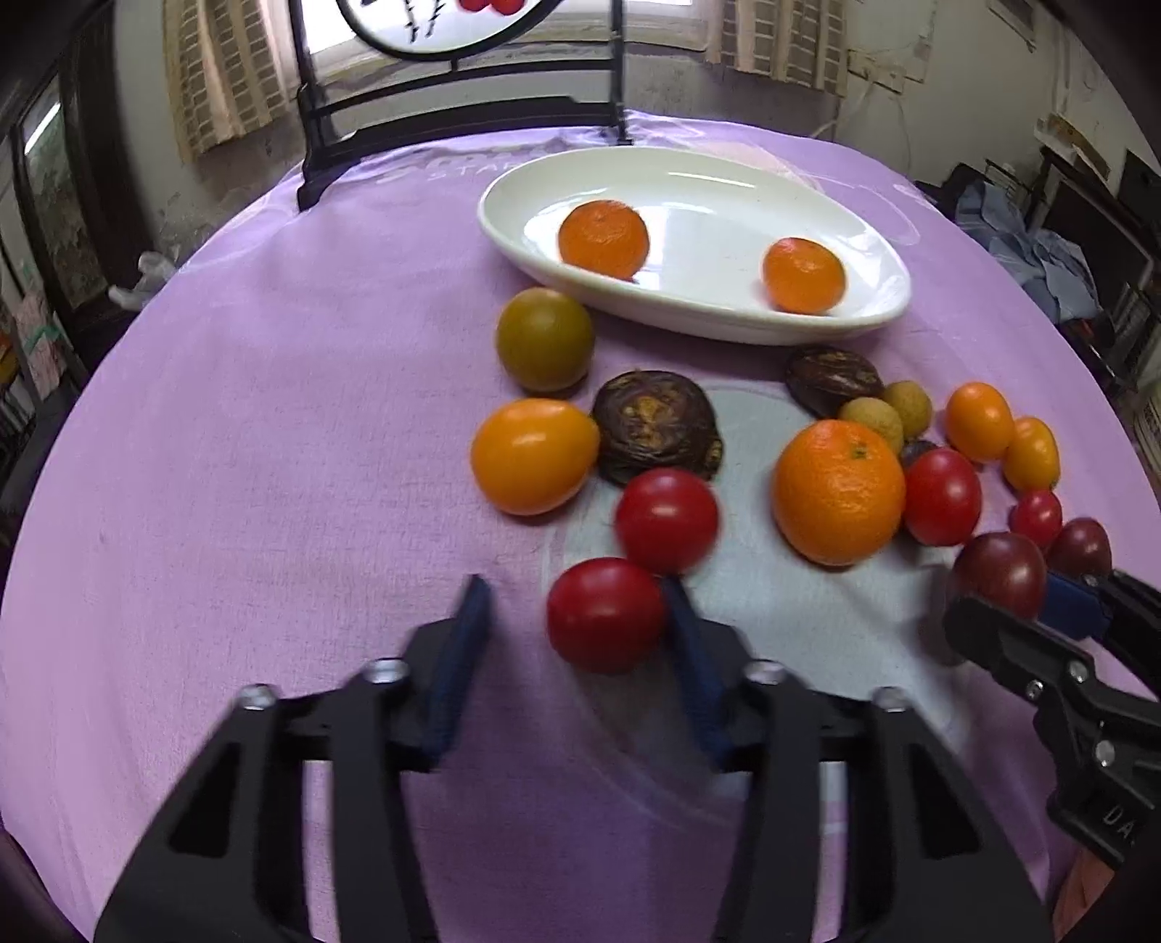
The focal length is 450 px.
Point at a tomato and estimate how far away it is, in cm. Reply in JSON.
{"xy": [606, 607], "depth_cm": 10.1}
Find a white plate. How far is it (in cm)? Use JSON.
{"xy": [715, 214], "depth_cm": 26.4}
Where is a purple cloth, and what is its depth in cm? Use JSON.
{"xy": [255, 499], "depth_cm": 14.6}
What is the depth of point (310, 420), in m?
0.17
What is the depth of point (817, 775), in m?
0.05
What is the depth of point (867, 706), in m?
0.07
